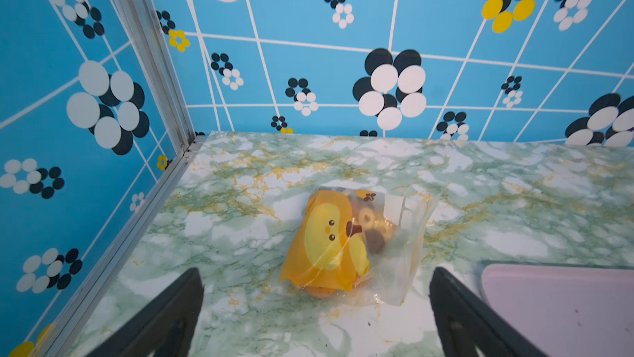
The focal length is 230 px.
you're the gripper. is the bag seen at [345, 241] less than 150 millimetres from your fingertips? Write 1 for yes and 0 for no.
0
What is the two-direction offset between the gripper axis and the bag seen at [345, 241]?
45 millimetres to the right; 148 millimetres down
